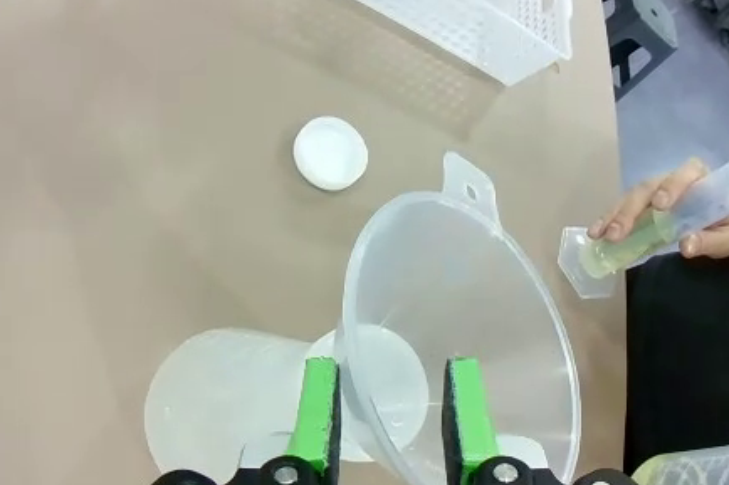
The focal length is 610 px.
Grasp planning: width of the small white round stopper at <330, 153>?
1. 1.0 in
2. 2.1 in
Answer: 2. 2.1 in
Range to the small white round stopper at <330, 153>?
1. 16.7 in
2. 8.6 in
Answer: 1. 16.7 in
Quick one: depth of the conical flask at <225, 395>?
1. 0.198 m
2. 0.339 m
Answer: 2. 0.339 m
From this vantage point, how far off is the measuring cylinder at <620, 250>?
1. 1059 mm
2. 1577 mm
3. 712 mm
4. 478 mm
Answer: 4. 478 mm
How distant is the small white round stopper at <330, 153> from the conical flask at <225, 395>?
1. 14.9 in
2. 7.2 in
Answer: 2. 7.2 in
